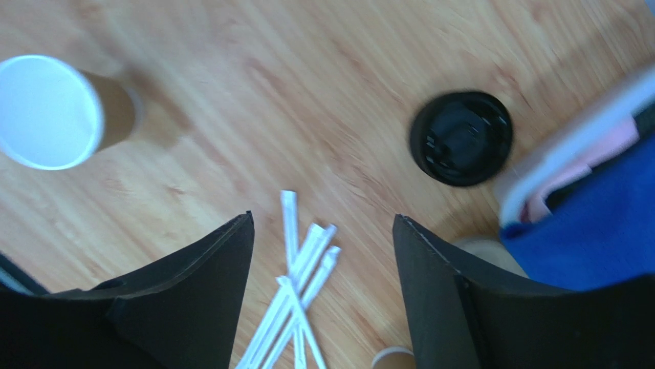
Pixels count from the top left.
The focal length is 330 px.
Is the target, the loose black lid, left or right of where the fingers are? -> right
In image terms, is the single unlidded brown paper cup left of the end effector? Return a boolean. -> true
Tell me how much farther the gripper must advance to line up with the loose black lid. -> 0.160 m
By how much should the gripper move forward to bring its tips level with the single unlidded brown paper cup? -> 0.128 m
